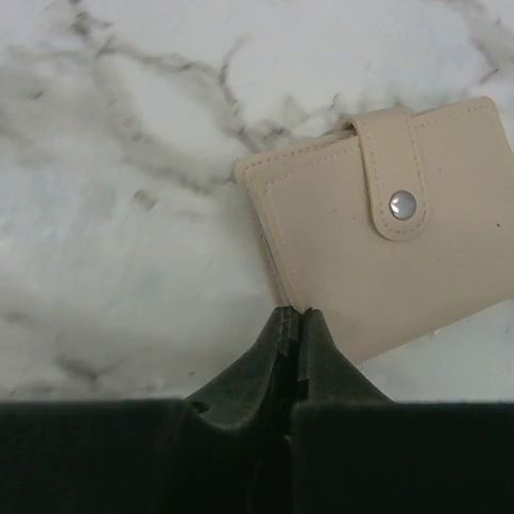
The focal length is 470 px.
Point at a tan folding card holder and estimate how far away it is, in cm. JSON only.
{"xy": [399, 218], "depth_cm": 15.4}
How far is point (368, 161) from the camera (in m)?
0.152
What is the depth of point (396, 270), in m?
0.156
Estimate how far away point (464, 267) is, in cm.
16.2
